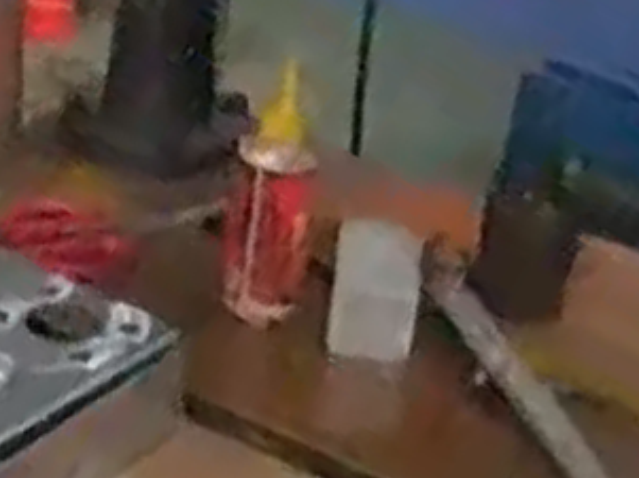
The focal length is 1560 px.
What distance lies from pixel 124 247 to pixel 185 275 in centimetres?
3.5

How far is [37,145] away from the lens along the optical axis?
0.916m

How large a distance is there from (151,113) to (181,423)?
1.011 ft

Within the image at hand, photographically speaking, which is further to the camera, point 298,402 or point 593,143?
point 593,143

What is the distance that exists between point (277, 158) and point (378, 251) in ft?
0.239

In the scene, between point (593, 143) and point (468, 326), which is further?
point (593, 143)

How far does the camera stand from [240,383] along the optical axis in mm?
772

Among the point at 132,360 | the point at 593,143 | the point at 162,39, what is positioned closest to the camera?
the point at 132,360

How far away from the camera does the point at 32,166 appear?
899mm

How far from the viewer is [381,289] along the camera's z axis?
0.749 m

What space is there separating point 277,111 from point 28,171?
21.8 centimetres

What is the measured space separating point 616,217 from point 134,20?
563 millimetres

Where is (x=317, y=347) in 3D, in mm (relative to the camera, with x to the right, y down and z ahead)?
(-1, 53, 768)

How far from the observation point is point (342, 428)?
29.93 inches

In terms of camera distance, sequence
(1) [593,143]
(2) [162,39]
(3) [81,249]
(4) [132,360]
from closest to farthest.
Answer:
(4) [132,360]
(3) [81,249]
(2) [162,39]
(1) [593,143]

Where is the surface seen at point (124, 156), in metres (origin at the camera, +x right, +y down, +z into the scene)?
(-0.119, -0.050, 0.941)

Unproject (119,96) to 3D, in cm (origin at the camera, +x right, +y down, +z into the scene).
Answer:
(-12.0, -8.6, 93.3)

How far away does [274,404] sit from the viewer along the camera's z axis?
2.521ft

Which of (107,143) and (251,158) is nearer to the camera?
(251,158)

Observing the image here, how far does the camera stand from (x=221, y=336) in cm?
77.4

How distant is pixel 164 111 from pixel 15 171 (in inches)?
4.14

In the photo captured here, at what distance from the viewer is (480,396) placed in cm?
74.5

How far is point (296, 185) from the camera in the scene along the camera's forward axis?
2.418 feet
